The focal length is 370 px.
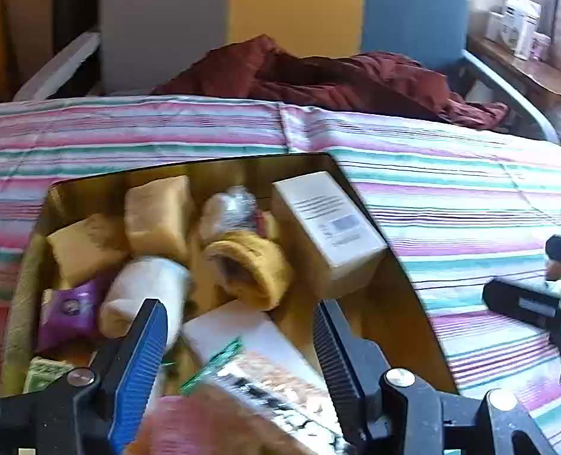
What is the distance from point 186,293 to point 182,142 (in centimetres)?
24.3

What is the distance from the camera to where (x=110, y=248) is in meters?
0.267

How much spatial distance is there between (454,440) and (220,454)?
146mm

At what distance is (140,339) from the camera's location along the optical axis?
9.5 cm

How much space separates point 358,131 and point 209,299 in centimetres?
33.4

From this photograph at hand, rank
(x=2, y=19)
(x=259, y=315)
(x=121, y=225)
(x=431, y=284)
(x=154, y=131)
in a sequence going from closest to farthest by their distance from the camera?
(x=259, y=315)
(x=121, y=225)
(x=431, y=284)
(x=154, y=131)
(x=2, y=19)

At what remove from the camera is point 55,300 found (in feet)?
0.749

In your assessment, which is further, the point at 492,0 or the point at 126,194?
the point at 492,0

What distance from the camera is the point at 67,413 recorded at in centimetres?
6.0

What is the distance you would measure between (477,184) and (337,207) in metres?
0.282

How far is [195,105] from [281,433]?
1.527 feet

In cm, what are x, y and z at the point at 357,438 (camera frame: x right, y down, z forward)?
(1.8, 4.6, 7.0)

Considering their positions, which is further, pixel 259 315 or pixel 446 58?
pixel 446 58

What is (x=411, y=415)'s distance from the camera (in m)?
0.067

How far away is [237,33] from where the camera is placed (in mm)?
895

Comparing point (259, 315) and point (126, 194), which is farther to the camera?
point (126, 194)

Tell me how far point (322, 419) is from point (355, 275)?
0.127 meters

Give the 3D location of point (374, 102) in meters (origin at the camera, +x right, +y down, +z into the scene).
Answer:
(0.173, -0.223, 0.616)

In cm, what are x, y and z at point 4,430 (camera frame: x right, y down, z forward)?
(-6.0, 4.8, 5.5)

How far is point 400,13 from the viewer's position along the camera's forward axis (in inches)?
35.26

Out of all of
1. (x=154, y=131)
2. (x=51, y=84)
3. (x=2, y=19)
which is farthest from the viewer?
(x=2, y=19)

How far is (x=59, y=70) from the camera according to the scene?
655mm

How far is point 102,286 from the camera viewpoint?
252mm
